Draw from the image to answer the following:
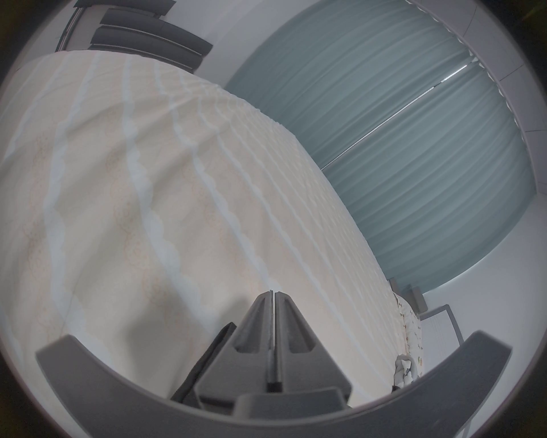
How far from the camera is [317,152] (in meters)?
1.248

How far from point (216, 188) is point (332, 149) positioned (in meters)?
1.309

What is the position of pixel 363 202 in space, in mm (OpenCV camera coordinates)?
(802, -142, 1177)

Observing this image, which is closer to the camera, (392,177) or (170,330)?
(170,330)

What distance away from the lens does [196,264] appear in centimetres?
10.5

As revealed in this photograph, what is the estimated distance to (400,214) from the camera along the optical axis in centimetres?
104.1

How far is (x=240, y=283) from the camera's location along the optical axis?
4.92 inches

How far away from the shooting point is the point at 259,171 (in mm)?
269

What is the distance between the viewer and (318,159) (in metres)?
1.263

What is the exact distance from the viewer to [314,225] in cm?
32.5

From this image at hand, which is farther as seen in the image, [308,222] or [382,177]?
[382,177]

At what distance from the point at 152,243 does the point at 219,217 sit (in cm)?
7.1

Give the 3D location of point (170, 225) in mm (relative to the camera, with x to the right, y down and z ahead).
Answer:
(-81, 6, 104)

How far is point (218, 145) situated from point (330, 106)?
137.3 cm

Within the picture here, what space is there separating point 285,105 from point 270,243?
157.9cm

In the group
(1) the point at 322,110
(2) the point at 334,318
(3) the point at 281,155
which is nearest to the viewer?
(2) the point at 334,318

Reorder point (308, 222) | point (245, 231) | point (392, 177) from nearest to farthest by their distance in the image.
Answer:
point (245, 231), point (308, 222), point (392, 177)

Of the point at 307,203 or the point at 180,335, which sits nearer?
the point at 180,335

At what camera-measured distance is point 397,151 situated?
927 millimetres

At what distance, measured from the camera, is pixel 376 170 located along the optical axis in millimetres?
1059

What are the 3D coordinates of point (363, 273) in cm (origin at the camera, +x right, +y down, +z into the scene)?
(33.1, 19.7, 46.9)

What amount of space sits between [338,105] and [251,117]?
42.29 inches

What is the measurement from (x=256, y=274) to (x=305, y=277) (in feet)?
0.295
